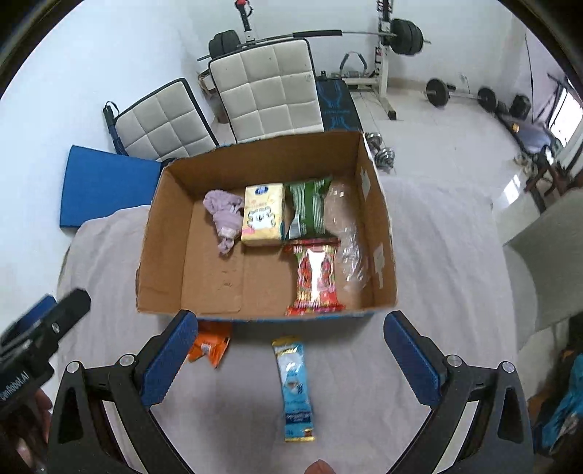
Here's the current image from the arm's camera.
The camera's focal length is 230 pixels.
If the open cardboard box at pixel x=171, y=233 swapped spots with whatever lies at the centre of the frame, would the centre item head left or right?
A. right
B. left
B.
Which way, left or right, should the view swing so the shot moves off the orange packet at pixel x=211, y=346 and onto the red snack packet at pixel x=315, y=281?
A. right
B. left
A.
